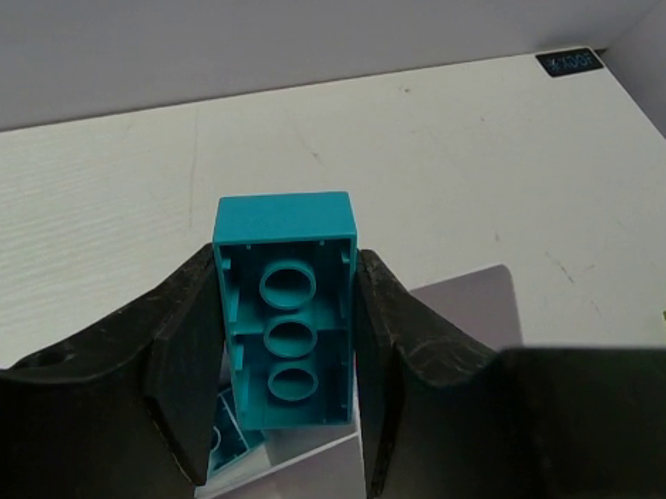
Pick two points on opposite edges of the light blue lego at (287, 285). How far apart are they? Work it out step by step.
Actual span ≈ 6.2 cm
Opposite edges: (282, 194), (295, 426)
Apparent span = √((295 − 282)² + (426 − 194)²) = 232 px
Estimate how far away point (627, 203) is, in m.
0.548
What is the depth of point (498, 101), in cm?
55.5
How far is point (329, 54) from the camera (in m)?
0.447
